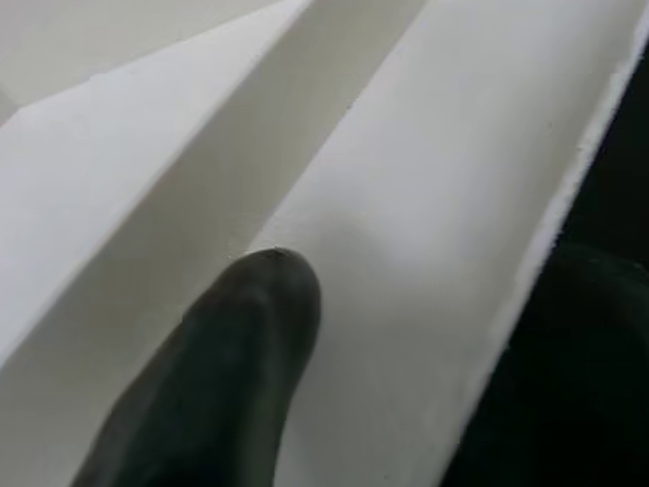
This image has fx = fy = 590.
In this image, is the point at (349,406) over 0.05 m away from the camera? Return a boolean.
True
Is distance camera to the point at (424,288) smaller than 0.05 m? Return a boolean.
False
What's the depth of the point at (630,325) in this frame?
0.065 m.
how much farther is the point at (346,249) compared to the point at (101,247)
0.035 m.
